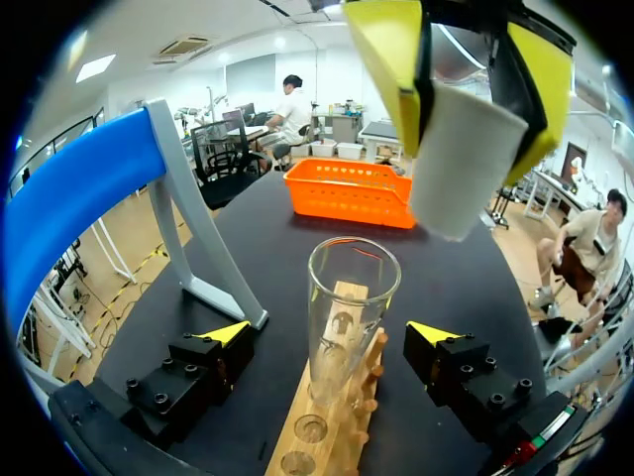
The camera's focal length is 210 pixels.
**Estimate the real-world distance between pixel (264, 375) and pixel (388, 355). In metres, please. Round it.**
0.15 metres.

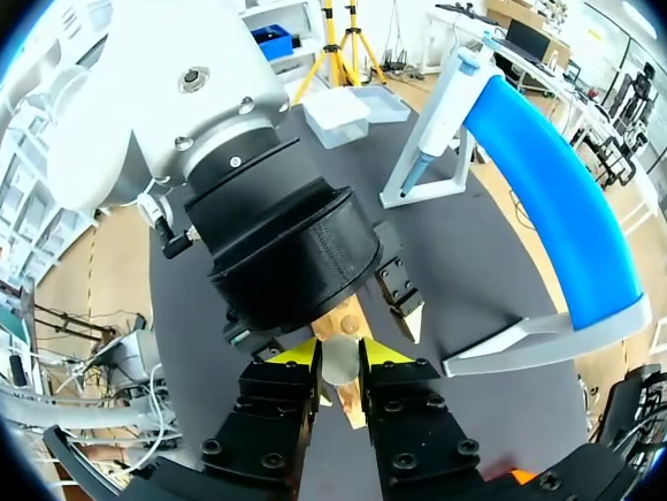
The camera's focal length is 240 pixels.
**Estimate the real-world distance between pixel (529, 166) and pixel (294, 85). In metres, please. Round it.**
1.89 metres.

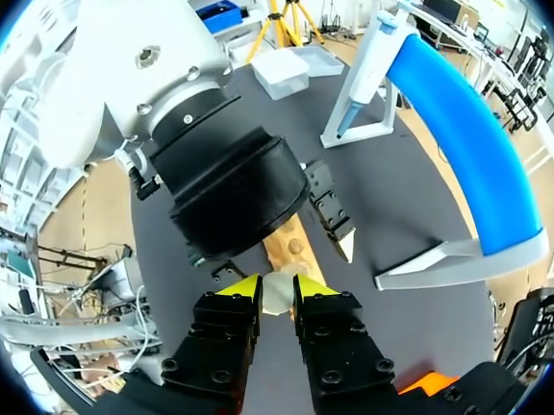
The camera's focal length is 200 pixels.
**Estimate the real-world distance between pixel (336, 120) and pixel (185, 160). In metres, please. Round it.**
0.28 metres.

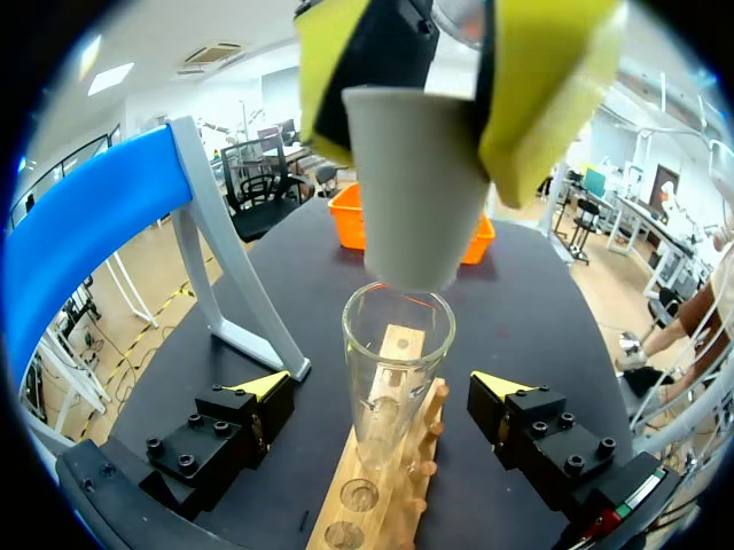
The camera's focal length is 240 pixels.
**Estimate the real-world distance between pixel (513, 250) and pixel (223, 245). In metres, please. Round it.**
0.52 metres.

